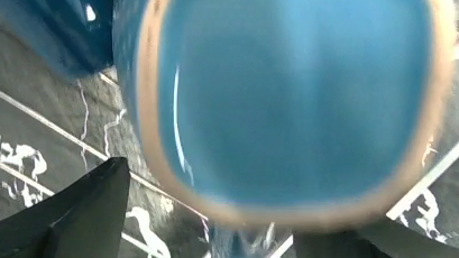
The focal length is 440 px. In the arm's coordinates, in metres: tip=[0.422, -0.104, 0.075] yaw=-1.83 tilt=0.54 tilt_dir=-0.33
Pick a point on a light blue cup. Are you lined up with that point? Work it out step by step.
Light blue cup: at (284, 65)
Going straight down, the gripper lands at: (203, 111)
Offset right in the picture ≈ 0.009 m
Offset up in the picture ≈ 0.053 m
Picture right, in the arm's axes = (cos(yaw), sin(yaw)) = (cos(-1.83), sin(-1.83)) = (-0.256, -0.967)
Picture up, in the arm's axes = (-sin(yaw), cos(yaw)) = (0.967, -0.256)
Move = offset right × picture right + offset up × picture up = 0.009 × (-0.256, -0.967) + 0.053 × (0.967, -0.256) = (0.049, -0.022) m
New position = tip + move = (0.422, -0.104) + (0.049, -0.022) = (0.471, -0.126) m
Length of the move = √(0.049² + (-0.022)²) = 0.054 m
Lined up (within 0.02 m)? 0.054 ≥ 0.02, so no
